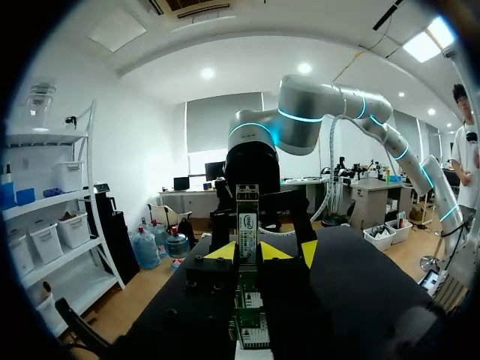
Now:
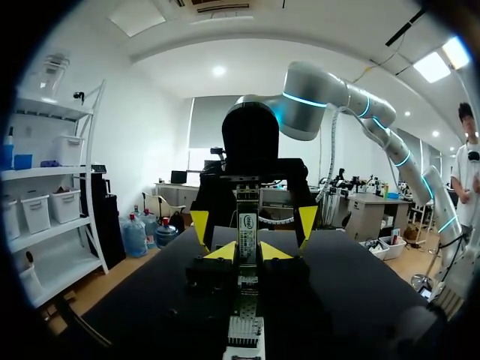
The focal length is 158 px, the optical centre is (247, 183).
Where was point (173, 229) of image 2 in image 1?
[183, 237]
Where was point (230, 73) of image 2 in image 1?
[219, 74]
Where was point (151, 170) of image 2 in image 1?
[153, 179]
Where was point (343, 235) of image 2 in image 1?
[347, 229]
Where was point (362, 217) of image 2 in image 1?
[366, 204]
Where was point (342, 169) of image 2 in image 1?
[342, 158]
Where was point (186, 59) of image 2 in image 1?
[173, 66]
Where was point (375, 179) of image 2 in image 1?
[376, 164]
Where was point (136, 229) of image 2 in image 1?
[146, 242]
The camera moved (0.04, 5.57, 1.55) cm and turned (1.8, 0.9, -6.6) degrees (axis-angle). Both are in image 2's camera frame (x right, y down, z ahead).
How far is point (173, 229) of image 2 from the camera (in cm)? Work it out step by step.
Match in image 1: (183, 237)
Lens distortion: too large to triangulate
Depth ≈ 144.5 cm
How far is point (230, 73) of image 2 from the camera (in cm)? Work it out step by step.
Match in image 1: (219, 74)
Lens distortion: too large to triangulate
Depth ≈ 204.8 cm
